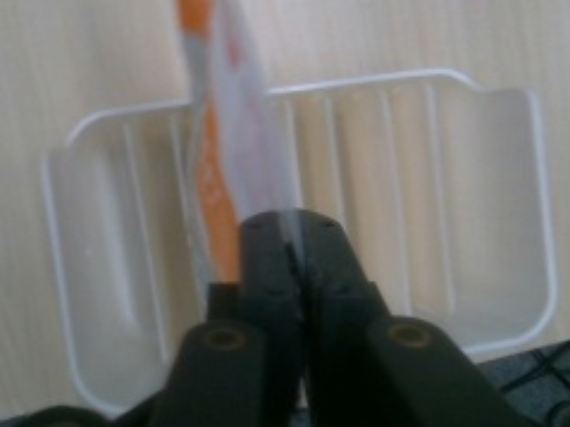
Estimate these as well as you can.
<question>Point to the tray.</question>
<answer>(x=473, y=208)</answer>
